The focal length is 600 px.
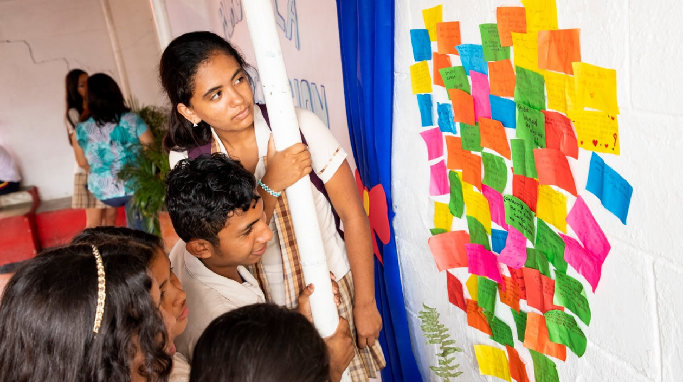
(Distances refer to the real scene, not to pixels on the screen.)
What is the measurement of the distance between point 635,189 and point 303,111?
78cm

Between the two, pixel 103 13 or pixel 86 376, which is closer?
pixel 86 376

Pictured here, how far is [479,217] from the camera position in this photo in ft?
4.92

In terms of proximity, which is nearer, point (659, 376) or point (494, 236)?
point (659, 376)

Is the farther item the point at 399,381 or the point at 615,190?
the point at 399,381

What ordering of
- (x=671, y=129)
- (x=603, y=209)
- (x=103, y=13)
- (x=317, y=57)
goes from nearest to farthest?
(x=671, y=129) < (x=603, y=209) < (x=317, y=57) < (x=103, y=13)

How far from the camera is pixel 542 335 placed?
4.53 feet

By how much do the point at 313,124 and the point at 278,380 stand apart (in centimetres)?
73

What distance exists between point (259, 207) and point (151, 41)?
18.4 feet

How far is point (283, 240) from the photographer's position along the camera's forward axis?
158 cm

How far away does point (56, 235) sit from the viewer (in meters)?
5.89

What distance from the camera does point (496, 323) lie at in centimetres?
154

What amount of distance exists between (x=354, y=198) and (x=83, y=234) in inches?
25.8

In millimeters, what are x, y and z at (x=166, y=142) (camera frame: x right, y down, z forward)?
(-480, -134, 1662)

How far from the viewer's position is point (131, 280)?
1083mm

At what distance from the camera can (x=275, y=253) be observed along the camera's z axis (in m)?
1.62

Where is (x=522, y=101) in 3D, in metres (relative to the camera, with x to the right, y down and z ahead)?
(0.37, -0.18, 1.24)

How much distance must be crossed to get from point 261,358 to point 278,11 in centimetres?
190

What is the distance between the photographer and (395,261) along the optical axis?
191 centimetres

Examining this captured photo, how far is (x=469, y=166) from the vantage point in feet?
4.90

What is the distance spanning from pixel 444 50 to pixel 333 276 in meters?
0.65

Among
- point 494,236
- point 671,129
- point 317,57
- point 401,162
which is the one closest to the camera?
point 671,129

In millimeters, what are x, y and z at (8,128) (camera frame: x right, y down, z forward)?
(-3558, -666, 6461)
